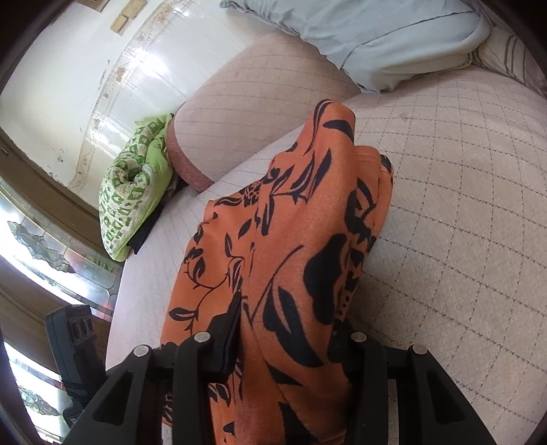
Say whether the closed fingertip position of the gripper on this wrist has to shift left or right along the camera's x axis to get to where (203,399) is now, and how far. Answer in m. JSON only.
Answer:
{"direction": "left", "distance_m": 0.024}

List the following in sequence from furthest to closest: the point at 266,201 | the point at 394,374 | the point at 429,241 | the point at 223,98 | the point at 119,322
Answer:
1. the point at 119,322
2. the point at 223,98
3. the point at 429,241
4. the point at 266,201
5. the point at 394,374

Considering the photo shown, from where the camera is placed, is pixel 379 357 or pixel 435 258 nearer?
pixel 379 357

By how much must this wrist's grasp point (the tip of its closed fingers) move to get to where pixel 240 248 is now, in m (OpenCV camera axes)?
(-0.034, -0.028, 0.053)

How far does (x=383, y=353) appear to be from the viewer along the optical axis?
65 mm

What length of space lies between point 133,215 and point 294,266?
23.15 inches

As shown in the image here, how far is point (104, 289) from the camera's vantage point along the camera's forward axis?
83.3 cm

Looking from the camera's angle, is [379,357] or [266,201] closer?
[379,357]

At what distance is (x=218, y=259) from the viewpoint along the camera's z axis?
19.8 cm

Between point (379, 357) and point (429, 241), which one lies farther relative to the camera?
point (429, 241)

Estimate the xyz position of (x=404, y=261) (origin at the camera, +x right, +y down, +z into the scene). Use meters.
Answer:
(0.097, 0.017, 0.136)

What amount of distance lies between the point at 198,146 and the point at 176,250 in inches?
9.90

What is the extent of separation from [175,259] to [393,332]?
407 millimetres

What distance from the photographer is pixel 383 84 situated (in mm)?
210

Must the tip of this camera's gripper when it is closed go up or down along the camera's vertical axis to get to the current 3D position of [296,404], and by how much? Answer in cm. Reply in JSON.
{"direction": "down", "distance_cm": 2.4}

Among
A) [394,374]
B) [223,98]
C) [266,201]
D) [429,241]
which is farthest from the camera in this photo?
[223,98]

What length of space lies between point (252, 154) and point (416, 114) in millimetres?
347

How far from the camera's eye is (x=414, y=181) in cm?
15.8

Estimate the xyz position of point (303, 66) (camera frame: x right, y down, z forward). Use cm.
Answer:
(4.9, -32.7, 29.4)

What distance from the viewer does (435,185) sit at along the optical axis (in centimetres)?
14.1

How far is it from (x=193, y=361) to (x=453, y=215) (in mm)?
191

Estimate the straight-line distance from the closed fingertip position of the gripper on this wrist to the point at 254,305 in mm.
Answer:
50

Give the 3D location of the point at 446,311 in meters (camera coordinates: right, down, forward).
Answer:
(0.113, 0.048, 0.099)

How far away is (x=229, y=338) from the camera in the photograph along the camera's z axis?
0.256ft

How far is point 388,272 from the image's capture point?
0.142 meters

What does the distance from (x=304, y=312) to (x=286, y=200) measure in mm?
52

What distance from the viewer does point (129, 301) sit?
50.2cm
